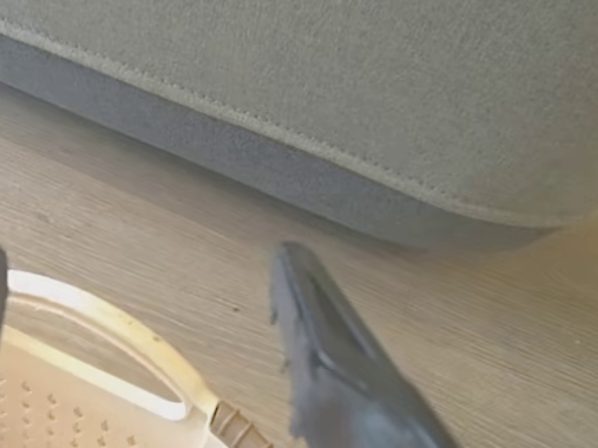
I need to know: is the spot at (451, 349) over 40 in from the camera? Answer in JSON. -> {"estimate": false}
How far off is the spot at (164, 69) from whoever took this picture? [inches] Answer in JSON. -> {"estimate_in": 14.6}
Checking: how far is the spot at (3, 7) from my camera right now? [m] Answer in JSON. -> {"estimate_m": 0.369}
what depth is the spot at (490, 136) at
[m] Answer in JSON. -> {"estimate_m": 0.348}
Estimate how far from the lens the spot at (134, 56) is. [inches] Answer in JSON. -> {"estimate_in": 14.5}
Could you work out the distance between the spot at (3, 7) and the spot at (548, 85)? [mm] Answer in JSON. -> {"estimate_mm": 290}
